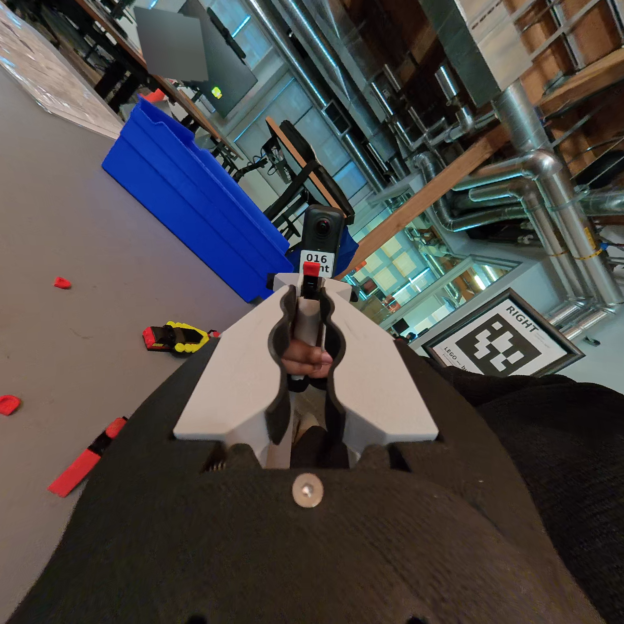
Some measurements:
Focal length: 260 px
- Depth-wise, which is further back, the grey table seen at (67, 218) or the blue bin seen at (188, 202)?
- I think the blue bin.
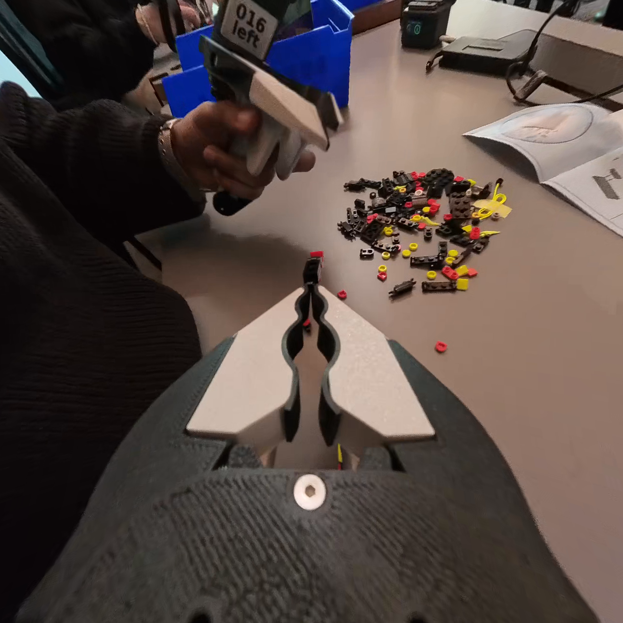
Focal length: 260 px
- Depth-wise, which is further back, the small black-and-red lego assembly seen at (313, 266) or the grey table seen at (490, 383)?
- I think the grey table.
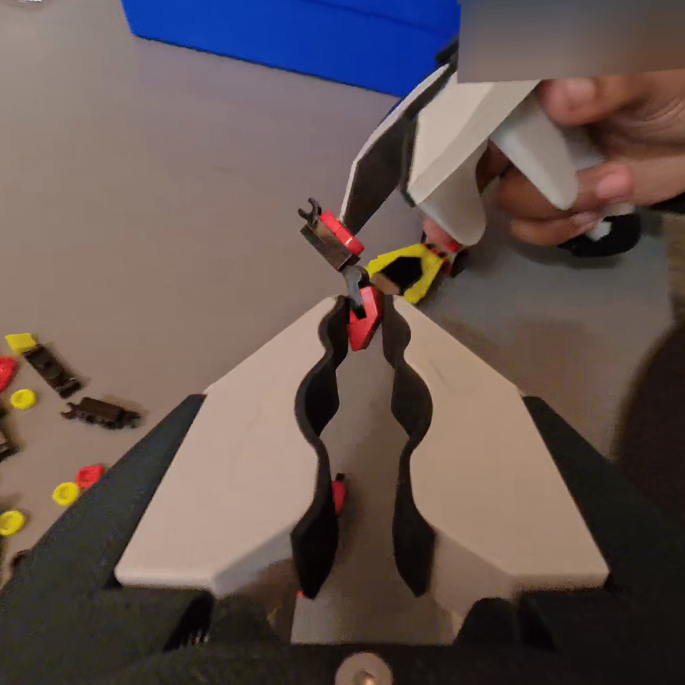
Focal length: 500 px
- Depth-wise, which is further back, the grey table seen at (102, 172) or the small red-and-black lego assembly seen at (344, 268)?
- I think the grey table.
